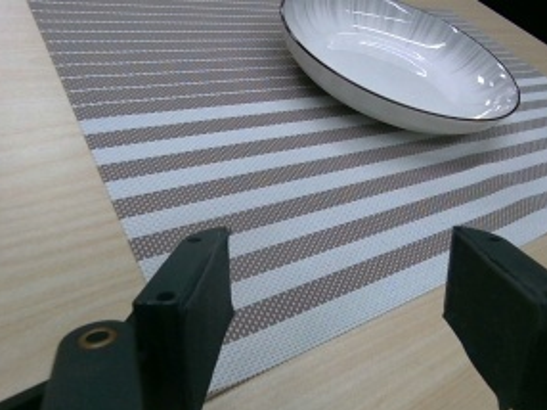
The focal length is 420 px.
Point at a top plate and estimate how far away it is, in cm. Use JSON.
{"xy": [396, 62], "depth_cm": 34.2}
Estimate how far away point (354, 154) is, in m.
0.246
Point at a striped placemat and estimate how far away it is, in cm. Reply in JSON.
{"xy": [228, 148], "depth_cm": 21.8}
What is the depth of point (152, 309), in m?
0.068
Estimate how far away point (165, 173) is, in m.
0.194
